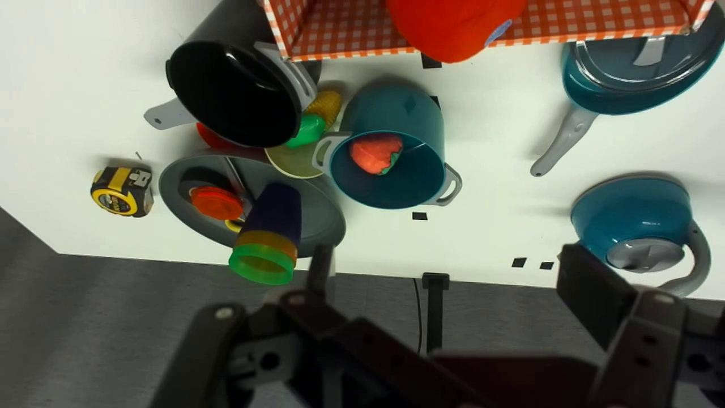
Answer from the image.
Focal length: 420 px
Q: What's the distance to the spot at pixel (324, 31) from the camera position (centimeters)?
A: Depth: 29.3 cm.
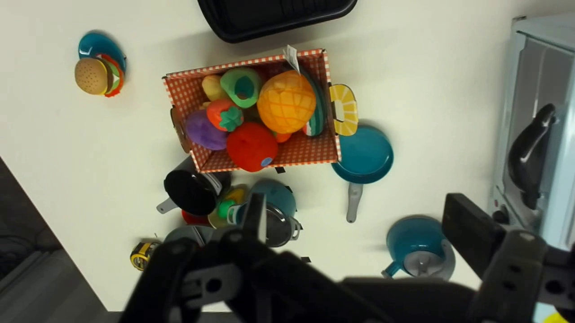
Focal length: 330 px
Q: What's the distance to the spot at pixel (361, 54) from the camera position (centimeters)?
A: Depth: 54.6 cm.
